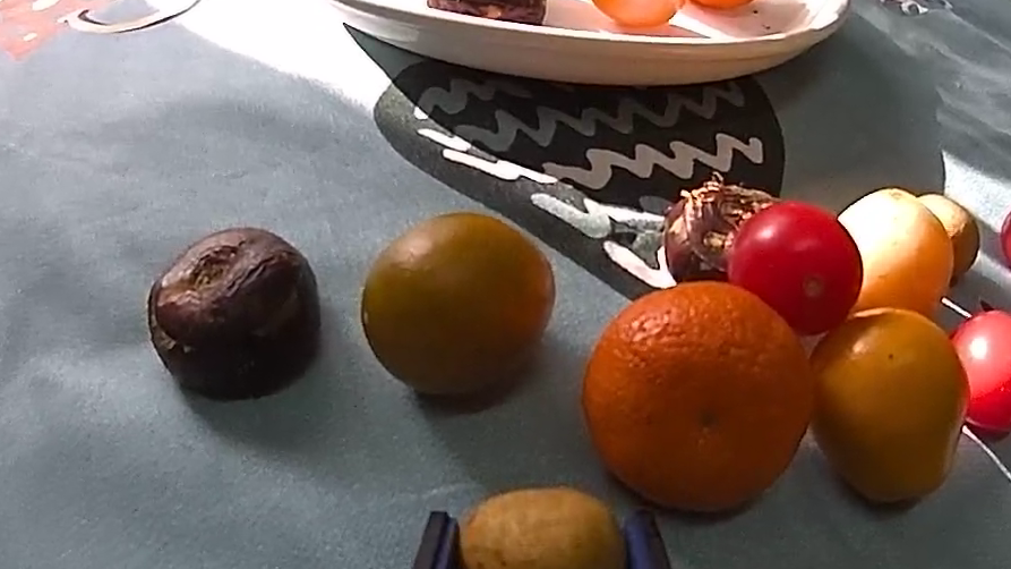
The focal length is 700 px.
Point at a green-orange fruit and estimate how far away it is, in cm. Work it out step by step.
Position in the image: (457, 300)
Edges: (398, 380), (518, 230)
Span in pixels = √((518 - 398)² + (380 - 230)²) = 192 px
Actual span ≈ 4.0 cm
Distance = focal length × actual span / span in pixels = 700 × 4.0 / 192 = 14.6 cm
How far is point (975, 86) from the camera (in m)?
0.282
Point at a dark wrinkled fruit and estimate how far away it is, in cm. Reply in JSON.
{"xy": [234, 313], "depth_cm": 14.0}
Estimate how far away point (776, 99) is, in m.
0.250
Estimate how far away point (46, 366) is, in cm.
14.8
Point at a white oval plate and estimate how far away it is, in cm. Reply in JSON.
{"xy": [777, 44], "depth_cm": 21.1}
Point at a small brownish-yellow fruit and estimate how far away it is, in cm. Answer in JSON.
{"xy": [541, 561], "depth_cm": 10.7}
